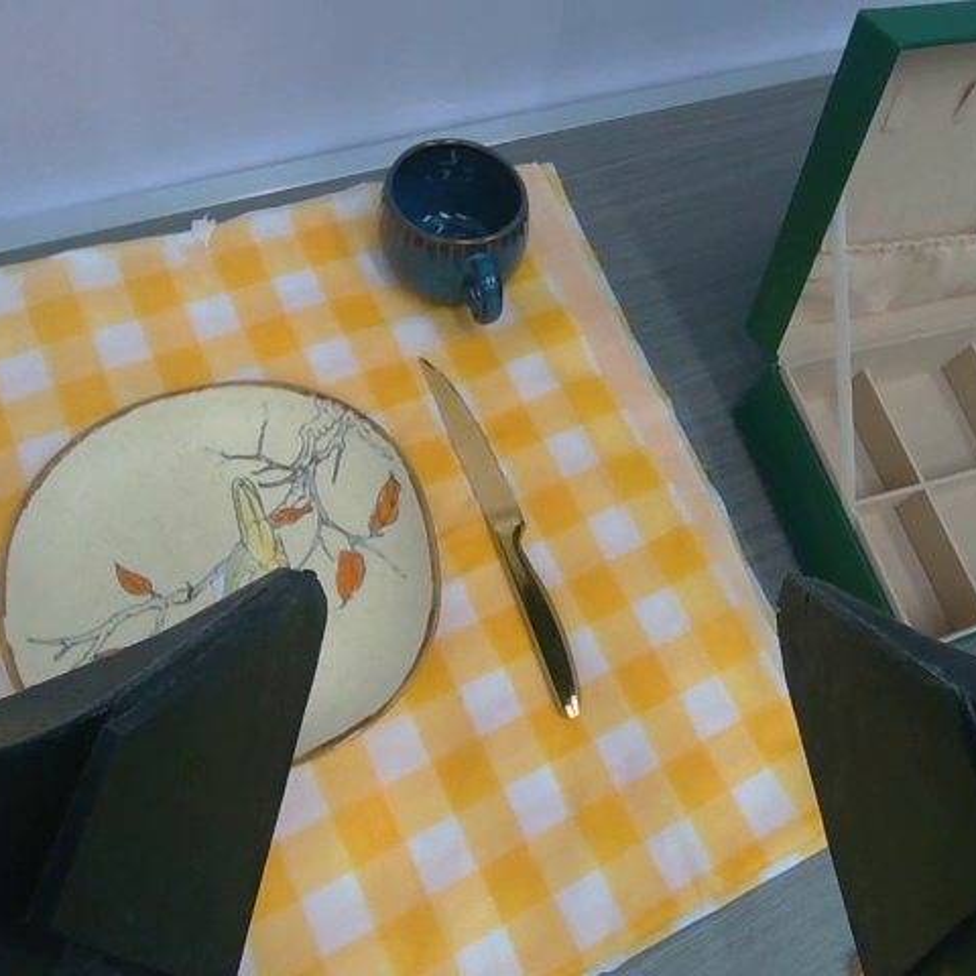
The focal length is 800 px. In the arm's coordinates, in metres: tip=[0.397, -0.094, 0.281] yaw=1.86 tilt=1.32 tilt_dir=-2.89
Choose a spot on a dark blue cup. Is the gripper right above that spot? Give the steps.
Dark blue cup: pixel (452, 198)
Where the gripper would land: (470, 758)
Error right in the picture ~ -0.026 m
Error up in the picture ~ 0.312 m
Picture right, in the arm's axes = (cos(yaw), sin(yaw)) = (cos(1.86), sin(1.86)) = (-0.285, 0.958)
Picture up, in the arm's axes = (-sin(yaw), cos(yaw)) = (-0.958, -0.285)
Move = error right * picture right + error up * picture up = -0.026 * (-0.285, 0.958) + 0.312 * (-0.958, -0.285) = (-0.291, -0.114) m
Goal = tip + move = (0.397, -0.094) + (-0.291, -0.114) = (0.106, -0.208) m
Distance to move = sqrt((-0.291)**2 + (-0.114)**2) = 0.313 m
Lined up (within 0.02 m)? 0.313 >= 0.02, so no
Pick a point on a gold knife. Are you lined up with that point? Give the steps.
Gold knife: pixel (493, 493)
Where the gripper would land: (470, 758)
Error right in the picture ~ 0.007 m
Error up in the picture ~ 0.138 m
Picture right, in the arm's axes = (cos(yaw), sin(yaw)) = (cos(1.86), sin(1.86)) = (-0.285, 0.958)
Picture up, in the arm's axes = (-sin(yaw), cos(yaw)) = (-0.958, -0.285)
Move = error right * picture right + error up * picture up = 0.007 * (-0.285, 0.958) + 0.138 * (-0.958, -0.285) = (-0.134, -0.033) m
Goal = tip + move = (0.397, -0.094) + (-0.134, -0.033) = (0.263, -0.127) m
Distance to move = sqrt((-0.134)**2 + (-0.033)**2) = 0.138 m
Lined up (within 0.02 m)? 0.138 >= 0.02, so no
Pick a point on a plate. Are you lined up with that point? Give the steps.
Plate: pixel (212, 486)
Where the gripper would land: (470, 758)
Error right in the picture ~ -0.135 m
Error up in the picture ~ 0.128 m
Picture right, in the arm's axes = (cos(yaw), sin(yaw)) = (cos(1.86), sin(1.86)) = (-0.285, 0.958)
Picture up, in the arm's axes = (-sin(yaw), cos(yaw)) = (-0.958, -0.285)
Move = error right * picture right + error up * picture up = -0.135 * (-0.285, 0.958) + 0.128 * (-0.958, -0.285) = (-0.084, -0.166) m
Goal = tip + move = (0.397, -0.094) + (-0.084, -0.166) = (0.313, -0.260) m
Distance to move = sqrt((-0.084)**2 + (-0.166)**2) = 0.186 m
Lined up (within 0.02 m)? 0.186 >= 0.02, so no
